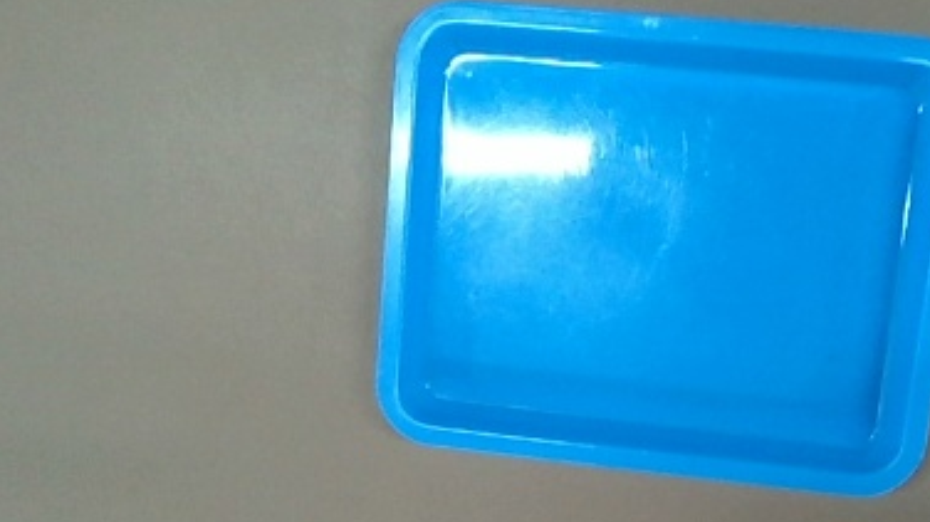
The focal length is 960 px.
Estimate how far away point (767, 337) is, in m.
0.593
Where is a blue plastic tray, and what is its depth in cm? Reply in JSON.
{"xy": [676, 231], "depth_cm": 58.9}
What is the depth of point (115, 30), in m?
0.601
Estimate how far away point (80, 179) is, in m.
0.618
